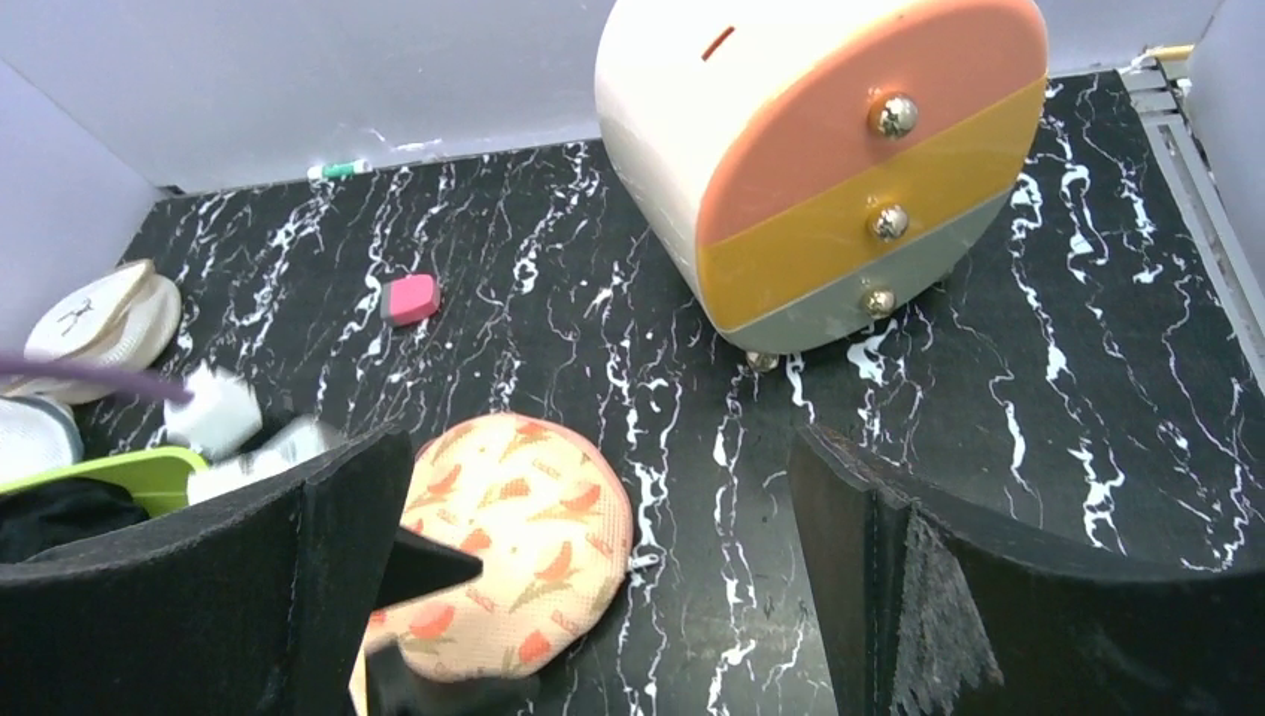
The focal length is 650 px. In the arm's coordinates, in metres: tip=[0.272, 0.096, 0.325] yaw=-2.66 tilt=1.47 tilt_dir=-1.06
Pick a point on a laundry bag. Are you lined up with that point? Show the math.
Laundry bag: at (515, 537)
Going straight down, the gripper lands at: (748, 661)
Offset right in the picture ≈ -0.136 m
Offset up in the picture ≈ 0.074 m
Picture right, in the arm's axes = (cos(yaw), sin(yaw)) = (cos(-2.66), sin(-2.66)) = (-0.886, -0.463)
Picture up, in the arm's axes = (-sin(yaw), cos(yaw)) = (0.463, -0.886)
Move = offset right · picture right + offset up · picture up = -0.136 · (-0.886, -0.463) + 0.074 · (0.463, -0.886) = (0.155, -0.003) m
New position = tip + move = (0.272, 0.096) + (0.155, -0.003) = (0.427, 0.093) m
Length of the move = √(0.155² + (-0.003)²) = 0.155 m
Lined up (within 0.02 m)? 0.155 ≥ 0.02, so no
